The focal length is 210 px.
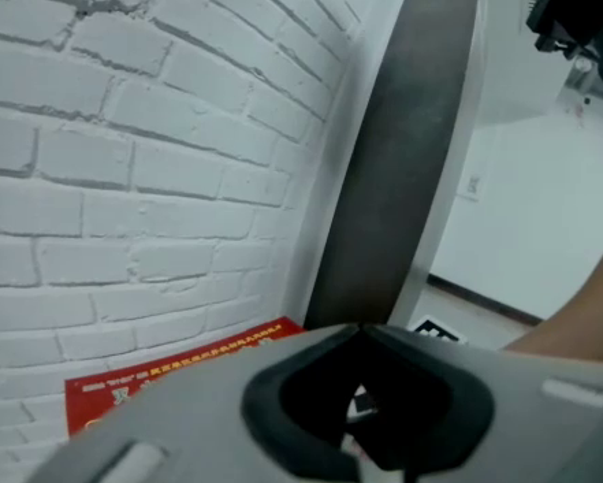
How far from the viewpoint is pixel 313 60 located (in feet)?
0.957

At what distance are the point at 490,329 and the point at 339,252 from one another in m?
2.837

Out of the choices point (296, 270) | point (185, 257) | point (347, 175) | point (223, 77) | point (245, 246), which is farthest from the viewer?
point (296, 270)

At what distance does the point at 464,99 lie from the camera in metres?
0.273

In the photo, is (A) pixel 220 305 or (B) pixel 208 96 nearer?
(B) pixel 208 96

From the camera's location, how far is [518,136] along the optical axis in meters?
1.505

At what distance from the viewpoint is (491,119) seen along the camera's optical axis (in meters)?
1.706

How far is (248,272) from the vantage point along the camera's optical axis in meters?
0.398

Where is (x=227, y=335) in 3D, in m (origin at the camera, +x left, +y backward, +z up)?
(0.156, -0.414, -0.194)

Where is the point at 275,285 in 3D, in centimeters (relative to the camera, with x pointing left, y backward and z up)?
(5.9, -46.2, -9.7)

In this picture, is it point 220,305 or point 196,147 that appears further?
point 220,305

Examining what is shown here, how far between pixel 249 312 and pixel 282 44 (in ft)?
1.631

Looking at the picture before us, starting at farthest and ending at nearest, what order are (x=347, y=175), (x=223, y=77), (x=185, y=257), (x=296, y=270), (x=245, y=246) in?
1. (x=296, y=270)
2. (x=347, y=175)
3. (x=245, y=246)
4. (x=185, y=257)
5. (x=223, y=77)

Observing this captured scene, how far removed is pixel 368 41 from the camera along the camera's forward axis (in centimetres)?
32.9

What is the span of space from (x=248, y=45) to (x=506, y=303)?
3.312m

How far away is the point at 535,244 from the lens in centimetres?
153.5

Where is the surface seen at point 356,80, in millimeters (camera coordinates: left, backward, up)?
(-104, -360, 350)

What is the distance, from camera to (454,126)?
0.905ft

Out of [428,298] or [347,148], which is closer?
[347,148]

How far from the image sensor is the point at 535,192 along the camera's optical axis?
4.861 feet

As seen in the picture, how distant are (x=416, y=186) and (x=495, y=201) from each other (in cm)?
269.7

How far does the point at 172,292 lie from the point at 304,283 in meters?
0.284

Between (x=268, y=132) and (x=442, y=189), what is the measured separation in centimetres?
34.9
